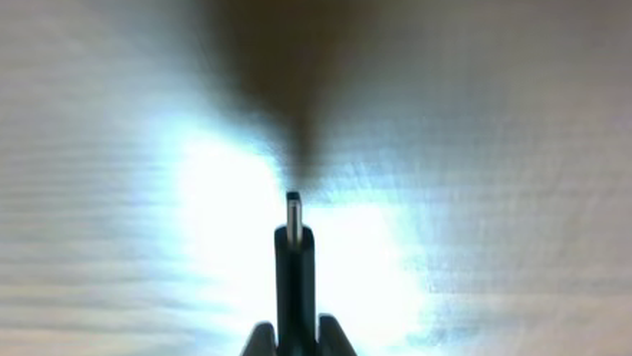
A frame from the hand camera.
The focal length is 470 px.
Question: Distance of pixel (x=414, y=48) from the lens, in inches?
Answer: Roughly 4.1 in.

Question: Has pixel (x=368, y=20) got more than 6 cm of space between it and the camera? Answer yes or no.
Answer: yes

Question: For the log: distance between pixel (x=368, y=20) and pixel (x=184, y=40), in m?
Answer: Looks like 0.040 m.

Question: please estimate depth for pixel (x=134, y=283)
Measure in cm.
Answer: I'd estimate 13.5 cm.

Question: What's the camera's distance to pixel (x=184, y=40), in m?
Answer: Approximately 0.102 m.

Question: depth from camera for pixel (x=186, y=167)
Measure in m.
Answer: Somewhere near 0.117 m.

